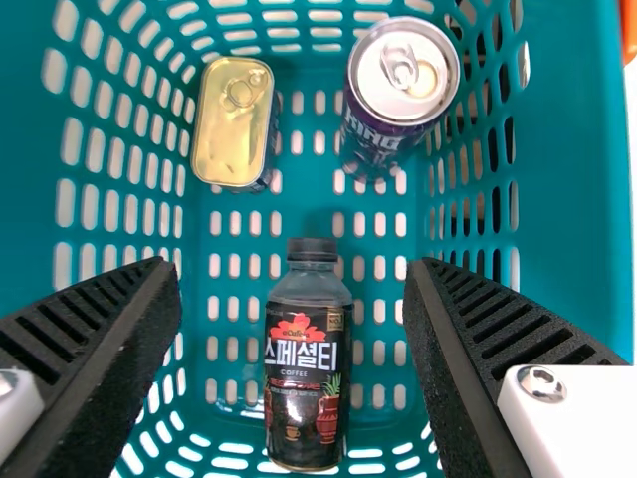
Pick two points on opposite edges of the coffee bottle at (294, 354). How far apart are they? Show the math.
Actual size ≈ 6.2 cm
Edge pixels: (263, 353), (350, 356)
Size in the image = √((350 - 263)² + (356 - 353)²) = 87 px
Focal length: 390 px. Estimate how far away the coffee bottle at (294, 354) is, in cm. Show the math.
Distance = focal length · actual size / size in the image = 390 · 6.2 / 87 = 27.8 cm
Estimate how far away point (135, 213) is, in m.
0.27
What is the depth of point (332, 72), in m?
0.35
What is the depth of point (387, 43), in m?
0.19
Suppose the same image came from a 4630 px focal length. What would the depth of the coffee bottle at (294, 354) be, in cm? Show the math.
Distance = focal length · actual size / size in the image = 4630 · 6.2 / 87 = 330.0 cm
